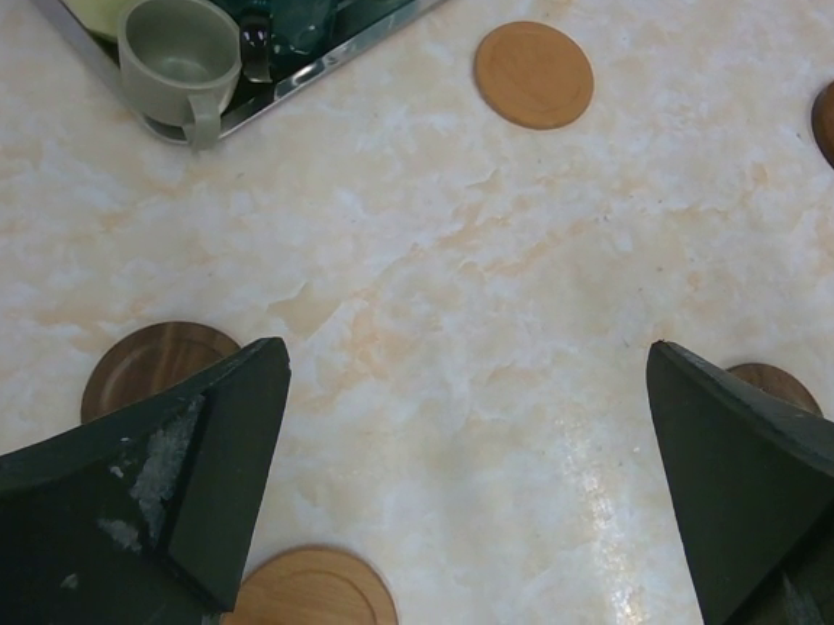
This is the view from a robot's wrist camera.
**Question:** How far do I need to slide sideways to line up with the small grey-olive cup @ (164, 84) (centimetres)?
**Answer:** left: 16.0 cm

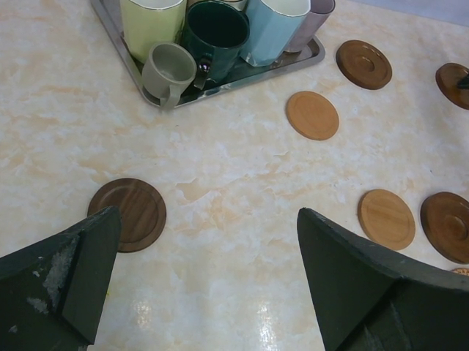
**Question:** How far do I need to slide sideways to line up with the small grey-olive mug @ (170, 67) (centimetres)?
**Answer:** left: 5.1 cm

